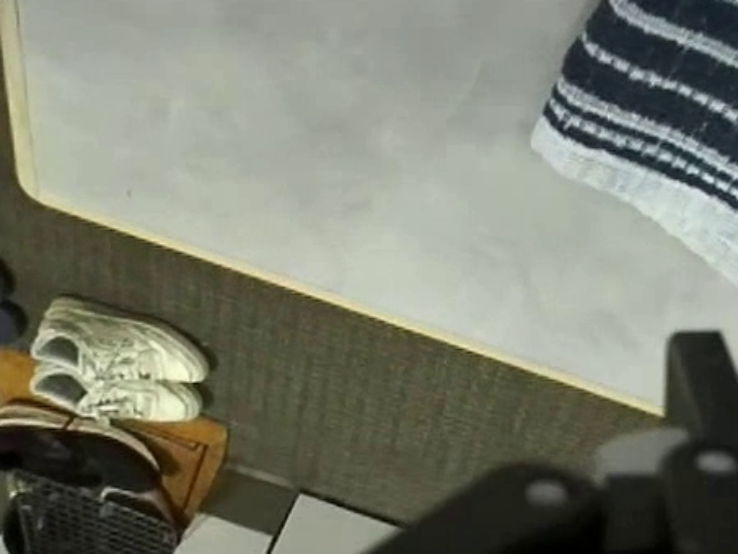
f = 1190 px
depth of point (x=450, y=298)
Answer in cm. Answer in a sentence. Relative to the camera, point (x=450, y=298) sits at a depth of 52.2cm.
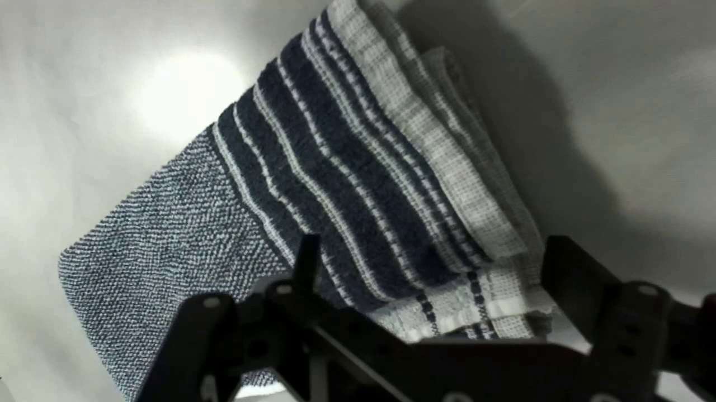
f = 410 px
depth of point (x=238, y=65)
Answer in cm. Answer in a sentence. Relative to the camera, point (x=238, y=65) sits at a depth of 23.4cm.
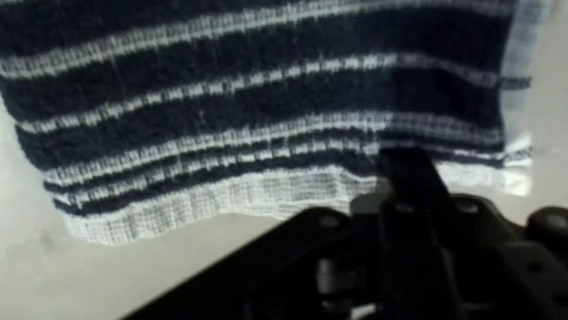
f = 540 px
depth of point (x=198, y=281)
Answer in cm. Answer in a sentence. Relative to the camera, point (x=198, y=281) sits at a depth of 10.3cm.
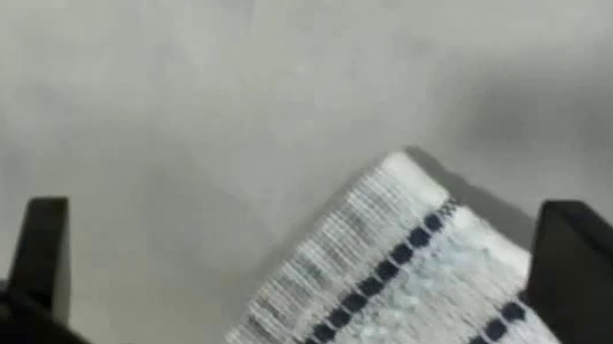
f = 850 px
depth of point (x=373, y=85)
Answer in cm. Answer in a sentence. Relative to the camera, point (x=373, y=85) sits at a depth of 23.5cm.
